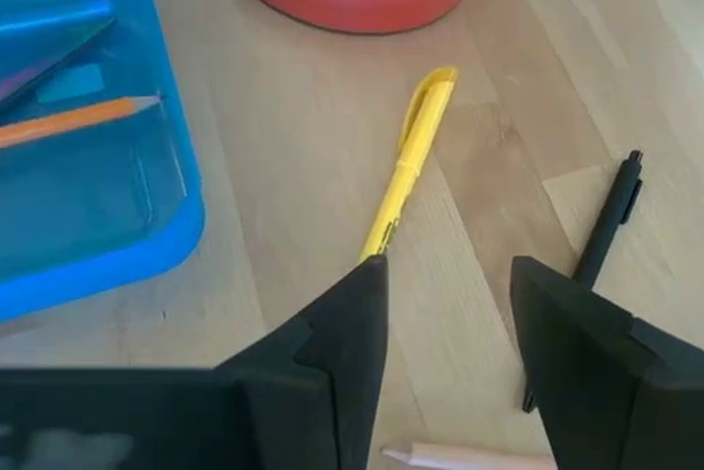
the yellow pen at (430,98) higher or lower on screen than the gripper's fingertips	higher
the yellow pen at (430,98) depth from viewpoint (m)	0.223
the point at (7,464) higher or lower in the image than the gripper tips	lower
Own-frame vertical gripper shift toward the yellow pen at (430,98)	up
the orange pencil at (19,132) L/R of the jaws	left
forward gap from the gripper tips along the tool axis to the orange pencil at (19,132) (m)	0.073
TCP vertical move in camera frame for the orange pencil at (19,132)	up
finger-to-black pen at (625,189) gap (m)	0.157
